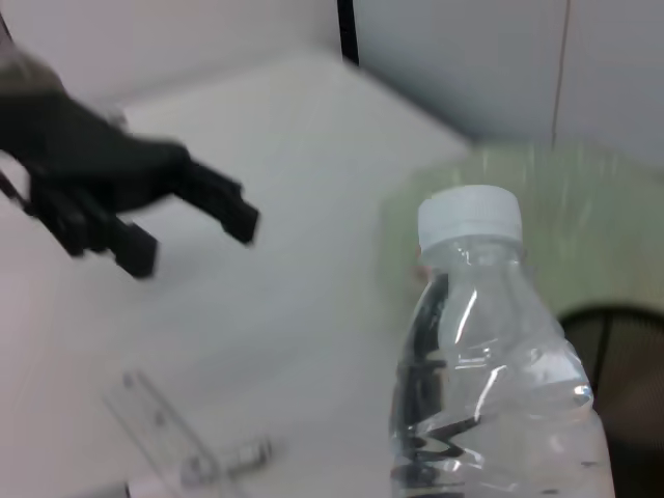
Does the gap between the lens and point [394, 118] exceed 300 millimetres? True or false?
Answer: true
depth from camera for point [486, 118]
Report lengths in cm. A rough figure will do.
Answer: About 63 centimetres.
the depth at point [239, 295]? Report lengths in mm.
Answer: 490 millimetres.
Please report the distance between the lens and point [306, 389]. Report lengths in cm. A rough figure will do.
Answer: 41 centimetres.
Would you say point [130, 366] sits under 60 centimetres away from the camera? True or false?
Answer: true
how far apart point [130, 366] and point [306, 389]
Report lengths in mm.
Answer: That's roughly 129 millimetres.
